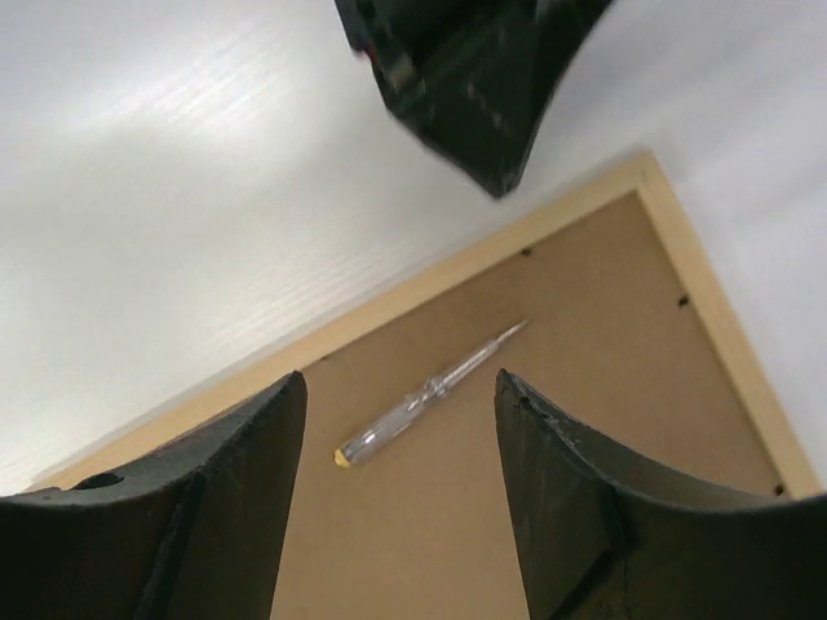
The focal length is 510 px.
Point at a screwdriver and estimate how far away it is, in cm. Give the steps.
Pixel: (352, 452)
Opposite edges: (338, 464), (526, 320)
Size in pixels = √((526 - 338)² + (464 - 320)²) = 237 px
Real size ≈ 13.4 cm
Depth = focal length × real size / size in pixels = 510 × 13.4 / 237 = 28.8 cm
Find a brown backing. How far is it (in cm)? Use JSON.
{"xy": [401, 536], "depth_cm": 29.5}
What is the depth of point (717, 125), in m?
0.265
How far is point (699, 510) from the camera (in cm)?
4.9
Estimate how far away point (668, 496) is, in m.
0.066
